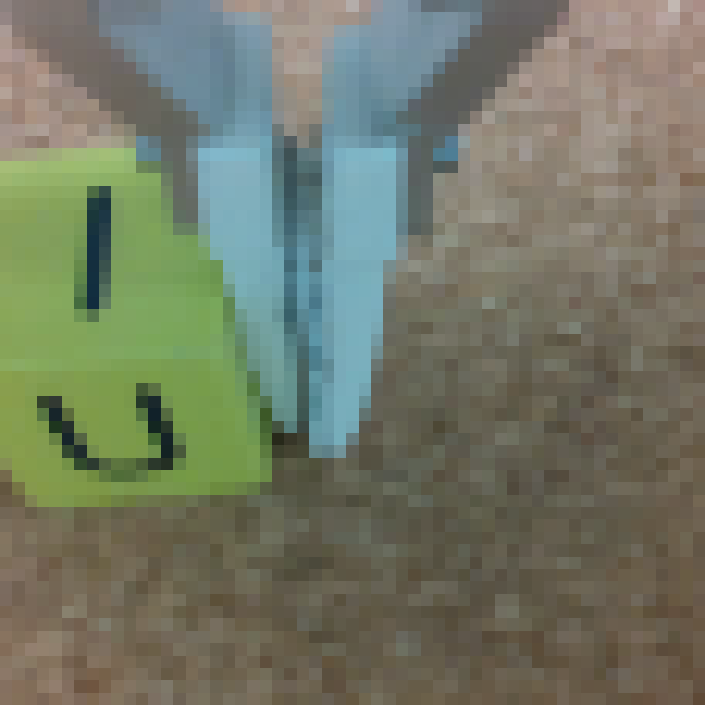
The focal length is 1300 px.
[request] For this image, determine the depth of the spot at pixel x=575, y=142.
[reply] 213 mm.
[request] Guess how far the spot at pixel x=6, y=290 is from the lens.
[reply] 173 mm.
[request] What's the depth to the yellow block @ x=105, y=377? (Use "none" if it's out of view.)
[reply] 169 mm.
